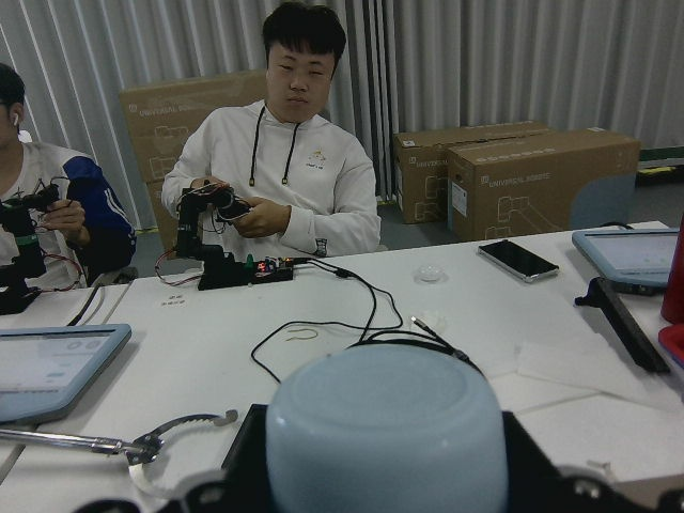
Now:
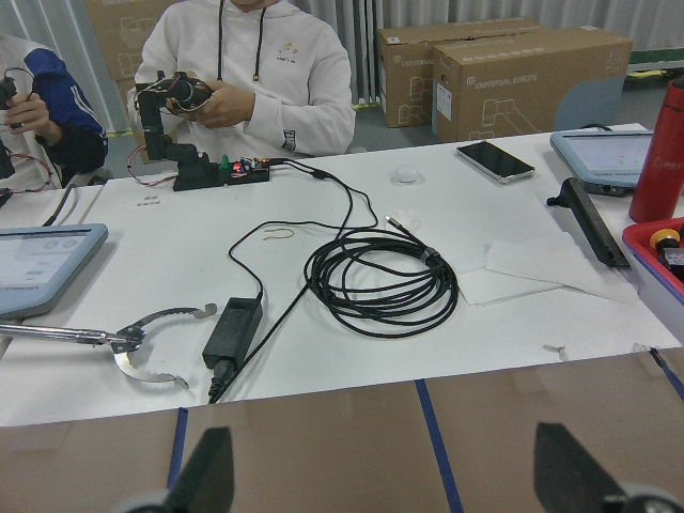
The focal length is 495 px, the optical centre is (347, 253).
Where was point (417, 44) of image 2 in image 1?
[432, 146]
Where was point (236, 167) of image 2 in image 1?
[261, 266]
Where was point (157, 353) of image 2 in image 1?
[174, 464]
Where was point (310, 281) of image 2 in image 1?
hidden
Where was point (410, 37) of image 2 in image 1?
[425, 141]
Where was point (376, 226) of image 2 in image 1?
[401, 326]
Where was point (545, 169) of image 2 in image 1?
[570, 267]
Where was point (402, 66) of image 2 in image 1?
[417, 167]
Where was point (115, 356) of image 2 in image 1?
[130, 468]
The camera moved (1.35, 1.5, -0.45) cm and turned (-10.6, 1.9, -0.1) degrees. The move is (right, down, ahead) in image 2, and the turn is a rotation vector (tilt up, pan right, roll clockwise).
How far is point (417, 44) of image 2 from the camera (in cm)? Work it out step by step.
Match in image 1: (432, 146)
Lens distortion: small
Without the rotation = (432, 146) rotated by (10.6, -1.9, 0.1) degrees = (420, 46)
Disparity in x = 420 - 417 = 3 px, too small to triangulate
Depth ~ 262.3 cm
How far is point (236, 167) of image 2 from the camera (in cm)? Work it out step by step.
Match in image 1: (261, 266)
Lens distortion: small
Without the rotation = (261, 266) rotated by (10.6, -1.9, 0.1) degrees = (243, 173)
Disparity in x = 243 - 236 = 7 px, too small to triangulate
Depth ~ 103.0 cm
